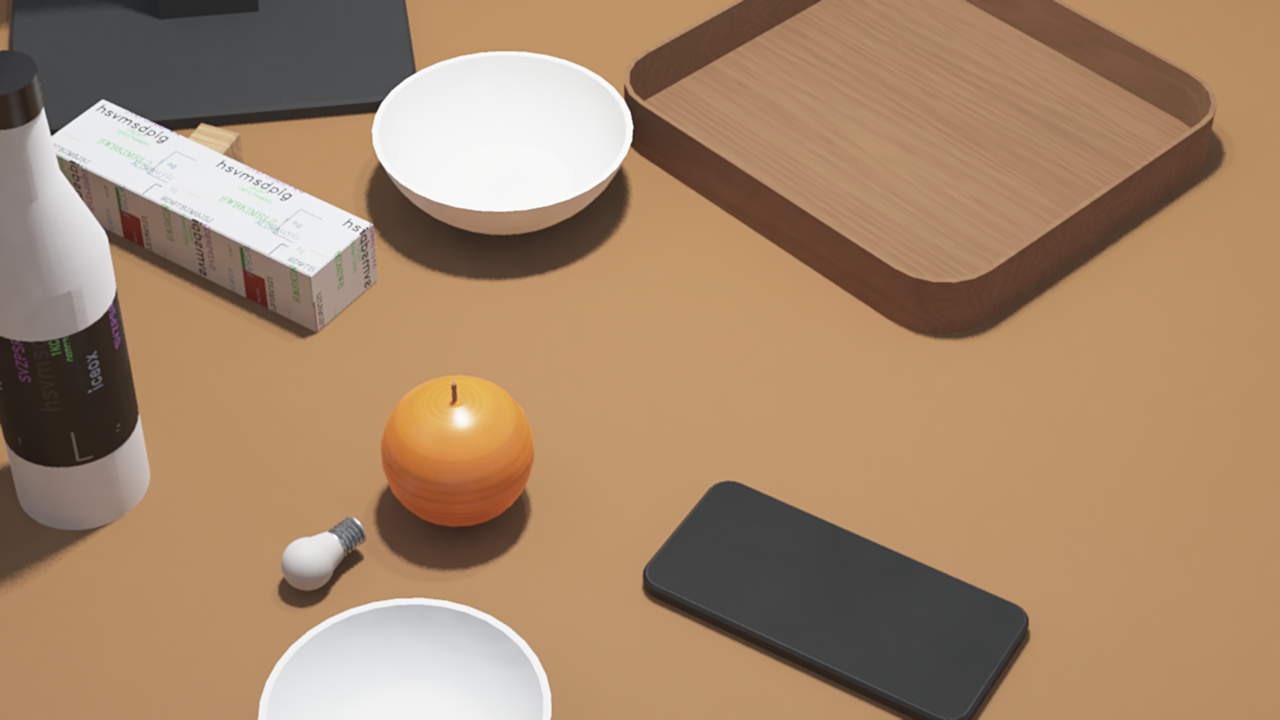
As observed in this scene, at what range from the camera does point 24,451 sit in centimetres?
106.8

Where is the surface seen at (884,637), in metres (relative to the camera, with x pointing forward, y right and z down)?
(1.044, 0.104, 0.119)

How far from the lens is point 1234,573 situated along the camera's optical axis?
1.08 metres

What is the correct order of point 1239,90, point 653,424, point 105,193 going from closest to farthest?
1. point 653,424
2. point 105,193
3. point 1239,90

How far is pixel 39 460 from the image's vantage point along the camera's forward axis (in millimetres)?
1068

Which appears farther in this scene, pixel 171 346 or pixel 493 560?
pixel 171 346

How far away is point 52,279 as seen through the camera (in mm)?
1002

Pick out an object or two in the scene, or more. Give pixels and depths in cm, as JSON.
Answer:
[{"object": "bulb", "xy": [320, 554], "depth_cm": 106.0}, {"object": "box", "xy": [217, 215], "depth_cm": 120.0}]

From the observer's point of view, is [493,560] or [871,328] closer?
[493,560]

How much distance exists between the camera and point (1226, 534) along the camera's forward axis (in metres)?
1.10

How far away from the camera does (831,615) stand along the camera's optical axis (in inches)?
41.46

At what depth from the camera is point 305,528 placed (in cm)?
109.9

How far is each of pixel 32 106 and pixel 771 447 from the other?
0.38m

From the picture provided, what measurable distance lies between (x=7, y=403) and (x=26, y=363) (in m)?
0.03

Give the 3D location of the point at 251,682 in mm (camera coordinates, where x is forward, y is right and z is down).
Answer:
(1034, -164, 136)

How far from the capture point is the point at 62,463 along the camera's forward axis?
1.07m

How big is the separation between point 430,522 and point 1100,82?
1.577 feet

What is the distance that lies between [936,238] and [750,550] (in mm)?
244
